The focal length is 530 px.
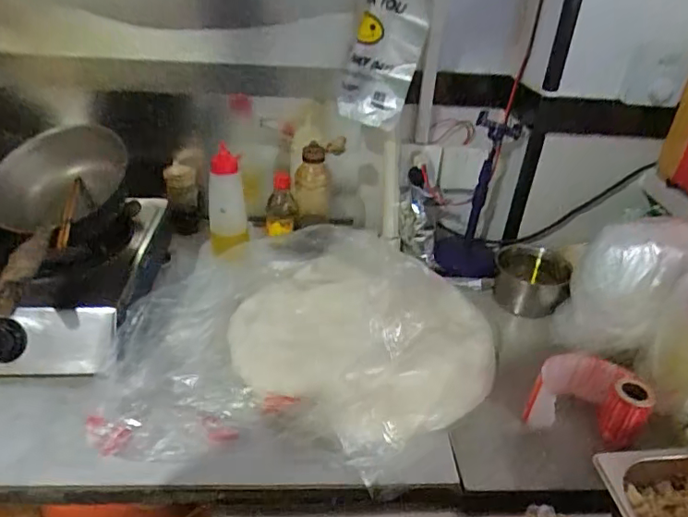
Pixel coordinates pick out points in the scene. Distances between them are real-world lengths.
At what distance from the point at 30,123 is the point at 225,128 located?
37.8cm

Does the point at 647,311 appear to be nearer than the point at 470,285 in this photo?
Yes

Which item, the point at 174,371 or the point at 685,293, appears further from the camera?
the point at 174,371

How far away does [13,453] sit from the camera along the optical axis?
0.65 metres

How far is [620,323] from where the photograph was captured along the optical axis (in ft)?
2.56

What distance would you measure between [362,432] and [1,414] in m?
0.47

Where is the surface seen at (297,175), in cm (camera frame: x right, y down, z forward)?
(-8.3, -14.9, 95.4)

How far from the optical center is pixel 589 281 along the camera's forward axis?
2.587 ft

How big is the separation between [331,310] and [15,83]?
73.3 cm

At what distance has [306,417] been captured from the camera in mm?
639

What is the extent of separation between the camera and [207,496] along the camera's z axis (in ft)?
2.05

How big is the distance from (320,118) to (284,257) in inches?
11.23

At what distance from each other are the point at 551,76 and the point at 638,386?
51.5cm

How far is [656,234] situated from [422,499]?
1.562ft

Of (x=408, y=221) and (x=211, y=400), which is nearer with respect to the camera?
(x=211, y=400)

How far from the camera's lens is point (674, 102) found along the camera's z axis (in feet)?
2.84

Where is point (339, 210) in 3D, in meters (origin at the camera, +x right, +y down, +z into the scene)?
(-0.011, -0.111, 1.228)

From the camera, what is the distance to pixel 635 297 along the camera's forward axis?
750 mm

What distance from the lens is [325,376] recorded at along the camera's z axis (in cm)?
70.4

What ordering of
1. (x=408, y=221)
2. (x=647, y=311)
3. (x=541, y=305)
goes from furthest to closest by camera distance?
(x=408, y=221) → (x=541, y=305) → (x=647, y=311)

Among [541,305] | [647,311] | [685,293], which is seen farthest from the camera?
[541,305]

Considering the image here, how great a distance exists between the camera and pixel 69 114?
101.9 cm

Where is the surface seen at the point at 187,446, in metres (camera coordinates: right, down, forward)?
(-0.187, 0.224, 0.632)
